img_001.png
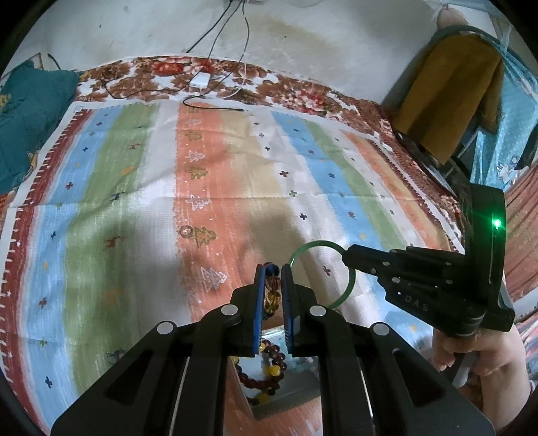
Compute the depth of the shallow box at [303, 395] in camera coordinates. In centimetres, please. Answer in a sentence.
The depth is 19.5 cm.
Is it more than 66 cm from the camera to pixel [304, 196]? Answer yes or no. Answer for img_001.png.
no
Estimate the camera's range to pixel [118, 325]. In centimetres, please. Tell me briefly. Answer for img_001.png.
Around 17.3 cm.
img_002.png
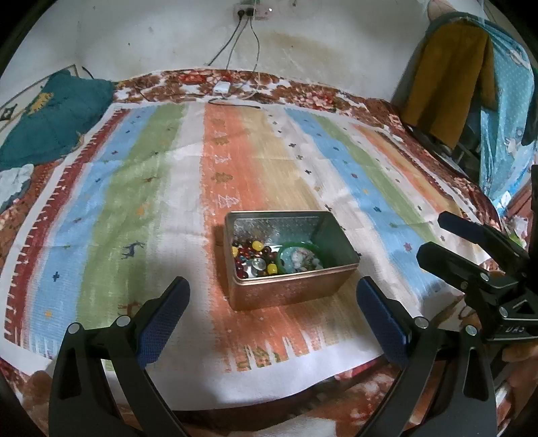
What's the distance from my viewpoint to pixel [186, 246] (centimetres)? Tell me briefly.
Depth: 25.8 cm.
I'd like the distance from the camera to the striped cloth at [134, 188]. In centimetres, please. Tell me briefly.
Around 31.0 cm.
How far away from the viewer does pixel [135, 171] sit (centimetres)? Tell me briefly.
Close to 33.7 cm.
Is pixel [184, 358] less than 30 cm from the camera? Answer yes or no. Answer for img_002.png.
yes
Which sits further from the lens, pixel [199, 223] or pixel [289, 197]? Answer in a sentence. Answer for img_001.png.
Pixel [289, 197] is deeper.
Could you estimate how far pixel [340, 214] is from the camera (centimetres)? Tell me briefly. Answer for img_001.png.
43.7 cm, roughly.
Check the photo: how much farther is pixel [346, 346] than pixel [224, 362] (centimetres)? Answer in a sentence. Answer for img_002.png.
Pixel [346, 346] sits 3.2 cm further back.
